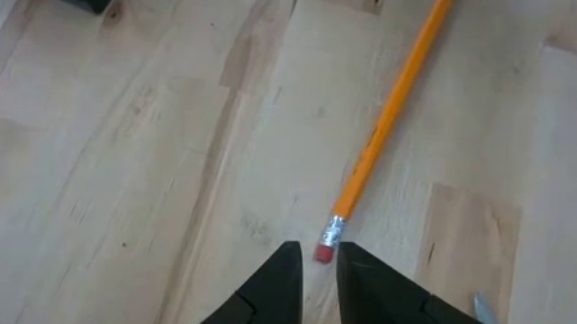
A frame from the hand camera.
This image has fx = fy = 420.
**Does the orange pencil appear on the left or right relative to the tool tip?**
To center on the orange pencil, the arm must translate right.

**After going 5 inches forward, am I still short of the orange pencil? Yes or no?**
No

